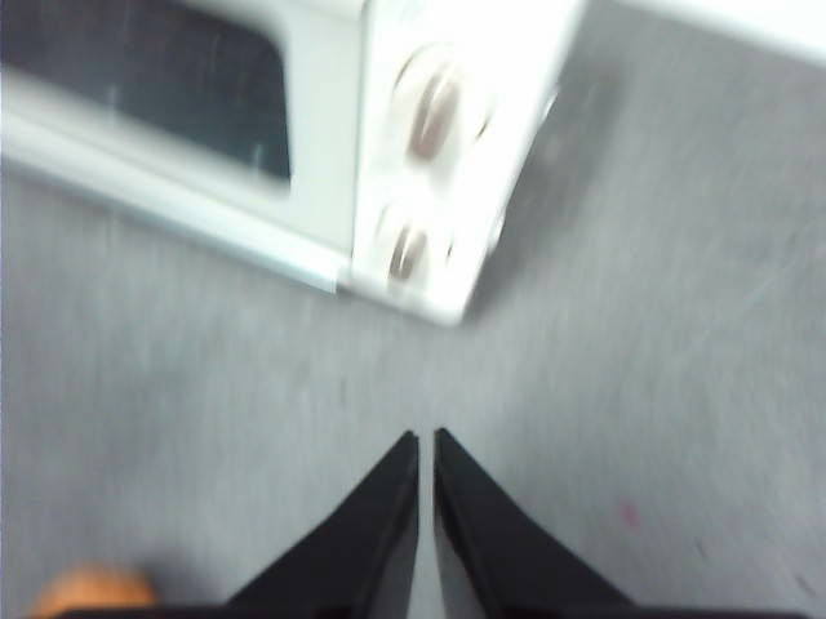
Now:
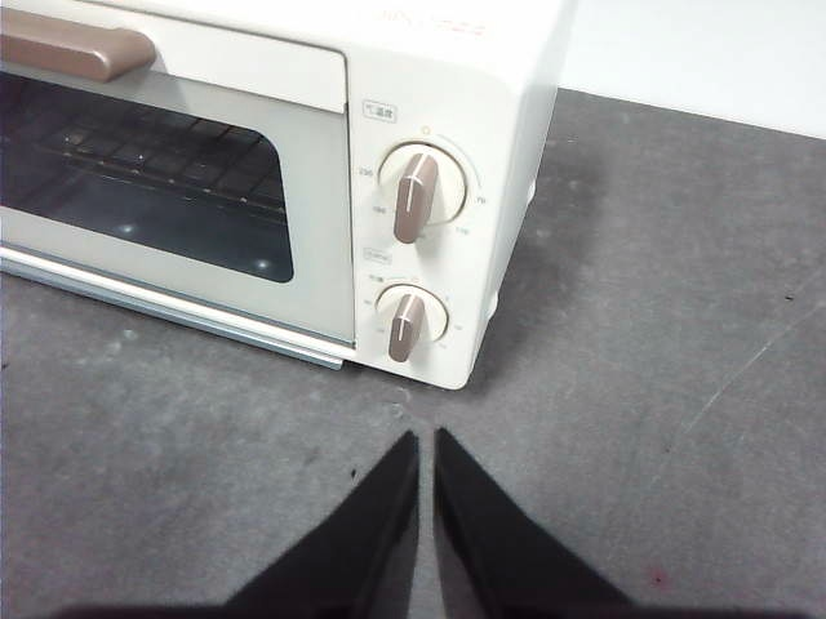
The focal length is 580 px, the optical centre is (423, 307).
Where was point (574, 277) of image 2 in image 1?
[579, 203]
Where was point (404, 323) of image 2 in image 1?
[406, 251]
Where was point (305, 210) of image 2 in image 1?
[307, 119]
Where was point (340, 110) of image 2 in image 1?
[355, 16]
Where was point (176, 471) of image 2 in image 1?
[163, 377]
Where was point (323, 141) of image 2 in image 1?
[333, 43]
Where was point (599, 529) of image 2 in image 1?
[577, 460]
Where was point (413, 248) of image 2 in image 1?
[423, 172]
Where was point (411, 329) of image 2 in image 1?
[413, 258]
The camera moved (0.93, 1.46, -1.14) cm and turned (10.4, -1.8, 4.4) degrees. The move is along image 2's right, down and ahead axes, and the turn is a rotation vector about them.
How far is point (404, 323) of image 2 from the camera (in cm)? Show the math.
Match in image 1: (406, 251)
Lens distortion: small
Corrected for the turn = (406, 251) rotated by (-10.4, 1.8, -4.4) degrees = (424, 357)
Parallax in y = 357 - 323 = 34 px
Pixels from centre = 357 - 307 = 50 px
Depth = (focal length * move down - pixels from centre * move ahead) / parallax = (580 * 1.46 - 50 * (-1.14)) / 34 = (846.8 - (-57)) / 34 = 903.8 / 34 = 26.6 cm
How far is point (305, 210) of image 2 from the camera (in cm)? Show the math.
Match in image 1: (307, 119)
Lens distortion: small
Corrected for the turn = (307, 119) rotated by (-10.4, 1.8, -4.4) degrees = (321, 239)
Parallax in y = 239 - 210 = 29 px
Pixels from centre = 239 - 307 = -68 px
Depth = (focal length * move down - pixels from centre * move ahead) / parallax = (580 * 1.46 - (-68) * (-1.14)) / 29 = (846.8 - 77.52) / 29 = 769.28 / 29 = 26.5 cm
